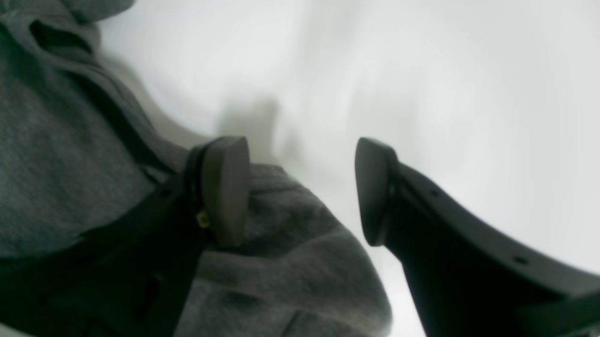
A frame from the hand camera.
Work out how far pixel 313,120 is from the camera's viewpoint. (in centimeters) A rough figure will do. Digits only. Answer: 17
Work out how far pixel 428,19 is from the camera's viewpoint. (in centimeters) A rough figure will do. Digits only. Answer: 19
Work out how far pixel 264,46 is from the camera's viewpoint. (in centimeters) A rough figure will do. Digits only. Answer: 17
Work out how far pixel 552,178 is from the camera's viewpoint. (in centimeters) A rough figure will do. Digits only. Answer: 19
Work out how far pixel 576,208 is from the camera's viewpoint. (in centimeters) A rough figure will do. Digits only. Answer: 19
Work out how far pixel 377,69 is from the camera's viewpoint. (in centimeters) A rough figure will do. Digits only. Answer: 18
